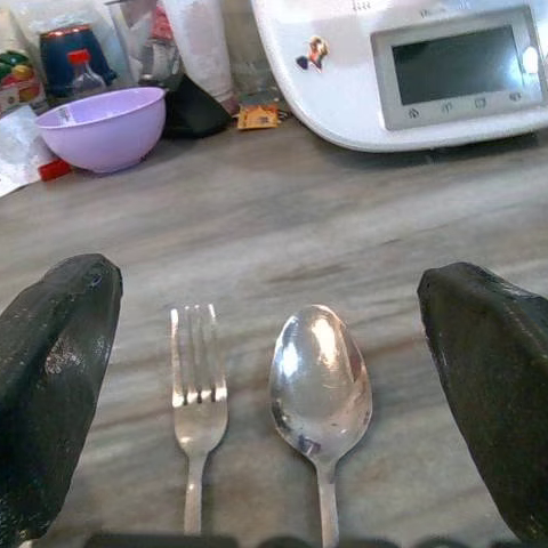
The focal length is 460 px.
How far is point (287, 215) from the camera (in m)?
0.341
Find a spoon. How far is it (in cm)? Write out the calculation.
Position in the image: (322, 393)
Edges: (275, 428), (369, 424)
Span in pixels = sqrt((369 - 275)**2 + (428 - 424)**2) = 94 px
Actual span ~ 3.5 cm
Depth = focal length * actual span / span in pixels = 460 * 3.5 / 94 = 17.1 cm
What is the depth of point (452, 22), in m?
0.368
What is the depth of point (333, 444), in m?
0.169
